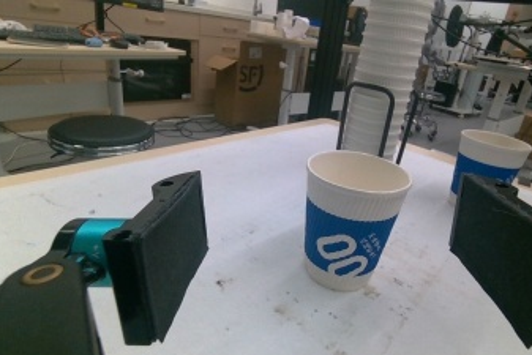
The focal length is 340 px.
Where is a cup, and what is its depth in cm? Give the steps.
Position in the image: (343, 264)
Opposite edges: (354, 290), (360, 154)
Span in pixels = √((360 - 354)² + (290 - 154)²) = 136 px
True span ≈ 10.9 cm
Depth = focal length · true span / span in pixels = 340 · 10.9 / 136 = 27.2 cm
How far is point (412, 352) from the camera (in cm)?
22.3
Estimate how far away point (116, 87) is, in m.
1.81
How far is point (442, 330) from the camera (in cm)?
24.4
